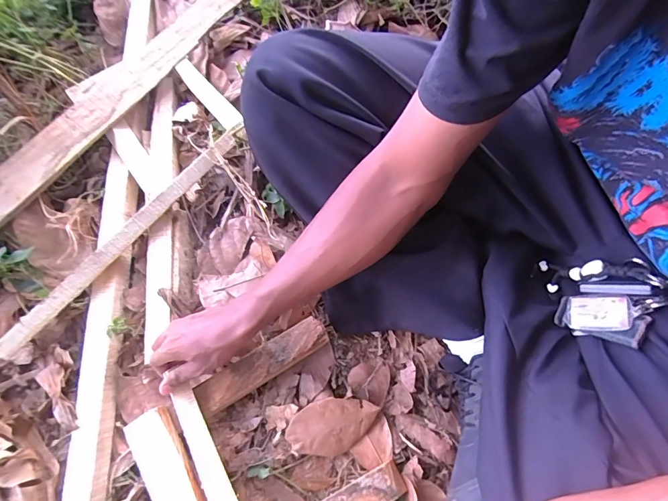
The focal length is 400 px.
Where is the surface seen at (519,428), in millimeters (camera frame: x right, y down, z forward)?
(167, 161, 359)

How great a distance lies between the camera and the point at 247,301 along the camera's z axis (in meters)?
0.432

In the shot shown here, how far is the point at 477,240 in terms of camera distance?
17.44 inches

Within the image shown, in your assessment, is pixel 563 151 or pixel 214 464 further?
pixel 214 464

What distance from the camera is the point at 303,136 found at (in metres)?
0.386

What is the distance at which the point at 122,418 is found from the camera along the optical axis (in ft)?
1.713

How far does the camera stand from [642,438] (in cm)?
33.1

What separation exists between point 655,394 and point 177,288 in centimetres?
53.3

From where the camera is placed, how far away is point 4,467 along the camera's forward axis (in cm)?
47.1

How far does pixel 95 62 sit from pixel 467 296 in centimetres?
66.3

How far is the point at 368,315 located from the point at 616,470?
28.7cm

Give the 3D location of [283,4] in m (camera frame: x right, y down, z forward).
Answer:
(-0.080, -0.387, 0.626)

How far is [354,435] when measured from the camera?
1.631 feet

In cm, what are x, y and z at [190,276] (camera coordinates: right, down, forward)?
(-20.1, 3.6, 56.0)

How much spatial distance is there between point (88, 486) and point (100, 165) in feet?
1.444

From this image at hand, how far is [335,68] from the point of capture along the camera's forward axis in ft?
1.222

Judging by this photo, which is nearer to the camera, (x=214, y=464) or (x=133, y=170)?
(x=214, y=464)

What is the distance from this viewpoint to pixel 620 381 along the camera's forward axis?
362 mm

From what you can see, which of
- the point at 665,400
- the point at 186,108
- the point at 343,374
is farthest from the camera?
the point at 186,108

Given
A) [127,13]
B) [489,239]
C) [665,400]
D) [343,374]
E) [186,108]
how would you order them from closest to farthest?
[665,400]
[489,239]
[343,374]
[186,108]
[127,13]

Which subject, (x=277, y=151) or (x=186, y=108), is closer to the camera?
(x=277, y=151)

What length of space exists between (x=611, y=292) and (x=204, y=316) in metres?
0.426

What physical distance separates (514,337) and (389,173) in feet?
0.674
